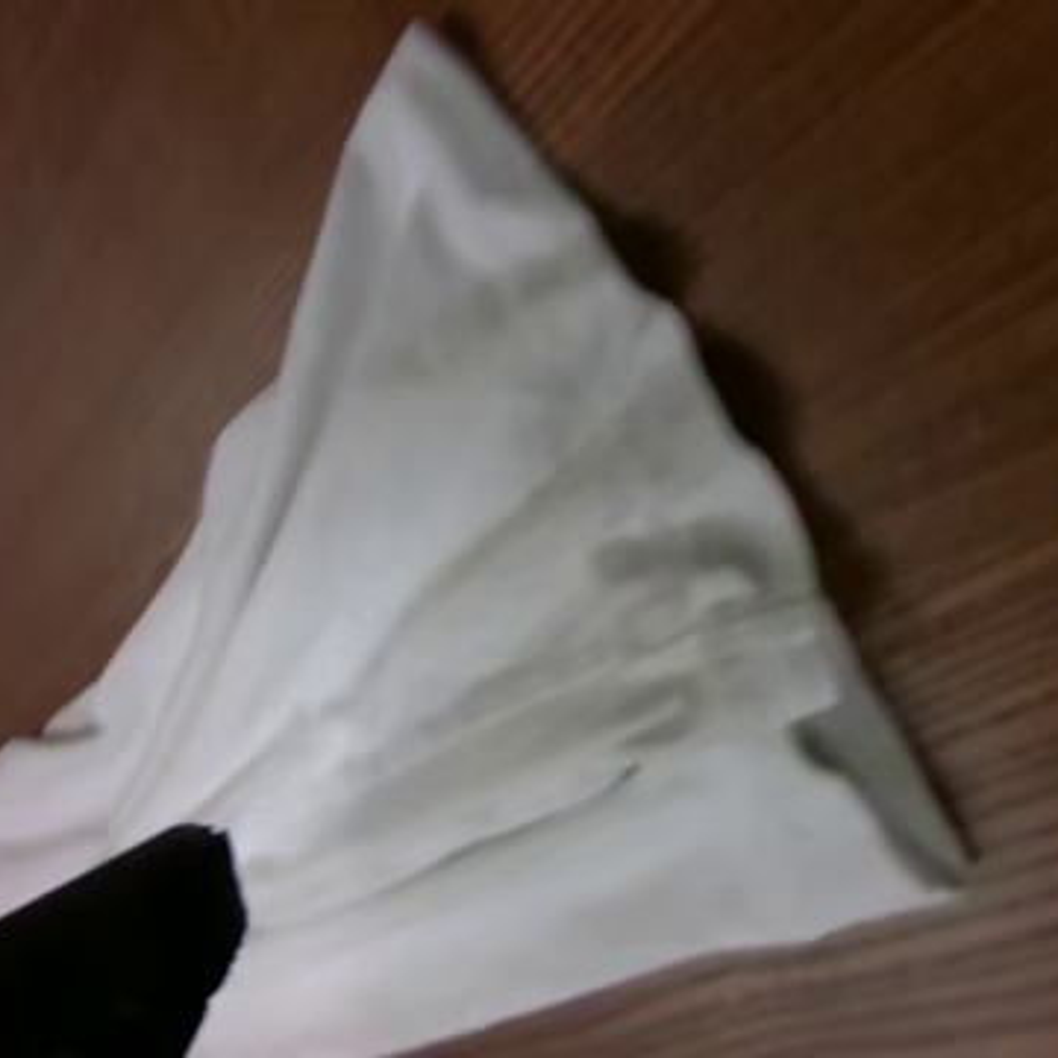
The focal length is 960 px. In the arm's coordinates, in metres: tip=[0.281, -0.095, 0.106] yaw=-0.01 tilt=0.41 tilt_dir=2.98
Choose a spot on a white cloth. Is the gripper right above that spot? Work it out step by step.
White cloth: at (480, 674)
Going straight down, the gripper lands at: (894, 508)
Offset right in the image ~ -0.102 m
Offset up in the image ~ -0.060 m
Image right, in the arm's axes = (cos(yaw), sin(yaw)) = (cos(-0.01), sin(-0.01)) = (1.000, -0.010)
Image up, in the arm's axes = (-sin(yaw), cos(yaw)) = (0.010, 1.000)
Move = offset right * image right + offset up * image up = -0.102 * (1.000, -0.010) + (-0.060) * (0.010, 1.000) = (-0.103, -0.059) m
New position = tip + move = (0.281, -0.095) + (-0.103, -0.059) = (0.178, -0.154) m
Length of the move = sqrt((-0.103)**2 + (-0.059)**2) = 0.119 m
Lined up (within 0.02 m)? 0.119 >= 0.02, so no
